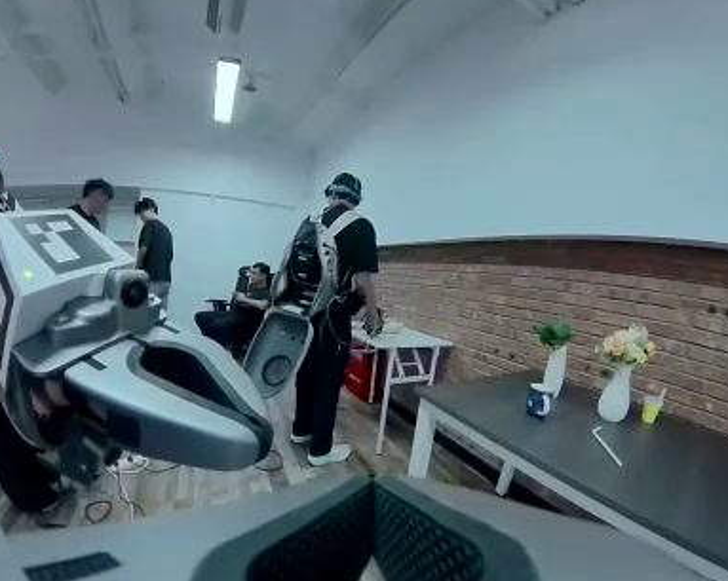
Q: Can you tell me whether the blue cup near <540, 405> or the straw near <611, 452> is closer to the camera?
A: the straw
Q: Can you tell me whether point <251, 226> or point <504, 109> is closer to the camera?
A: point <504, 109>
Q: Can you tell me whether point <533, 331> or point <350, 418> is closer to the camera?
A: point <533, 331>
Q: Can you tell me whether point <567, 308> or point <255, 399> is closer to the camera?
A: point <255, 399>
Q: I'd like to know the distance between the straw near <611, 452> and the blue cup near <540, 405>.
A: 25cm
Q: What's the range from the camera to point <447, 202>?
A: 188cm
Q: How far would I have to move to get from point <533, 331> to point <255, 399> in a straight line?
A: 157cm
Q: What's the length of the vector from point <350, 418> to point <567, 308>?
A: 174cm
